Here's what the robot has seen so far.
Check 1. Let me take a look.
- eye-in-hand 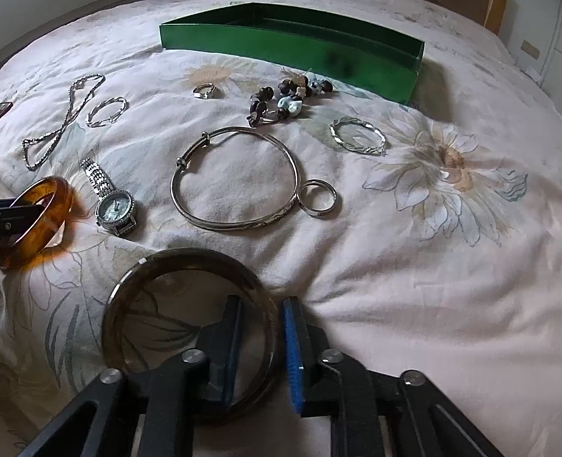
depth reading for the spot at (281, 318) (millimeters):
98
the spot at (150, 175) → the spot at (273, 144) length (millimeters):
73
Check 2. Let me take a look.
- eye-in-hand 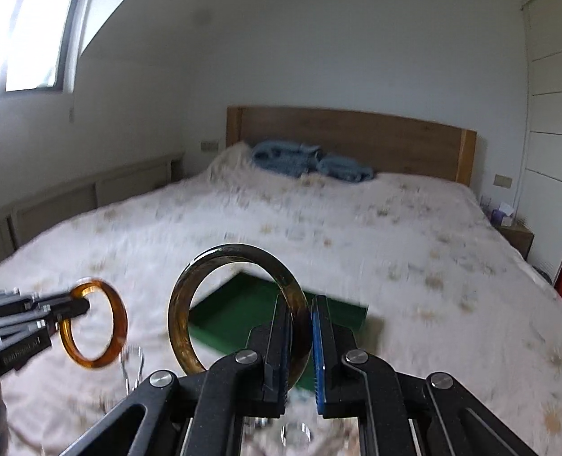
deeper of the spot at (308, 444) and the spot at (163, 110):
spot at (163, 110)
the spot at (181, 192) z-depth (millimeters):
1371
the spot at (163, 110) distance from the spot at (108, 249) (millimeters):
1574
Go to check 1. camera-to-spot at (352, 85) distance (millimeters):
213
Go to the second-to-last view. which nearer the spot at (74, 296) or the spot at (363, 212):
spot at (74, 296)
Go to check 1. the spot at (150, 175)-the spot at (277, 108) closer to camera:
spot at (150, 175)
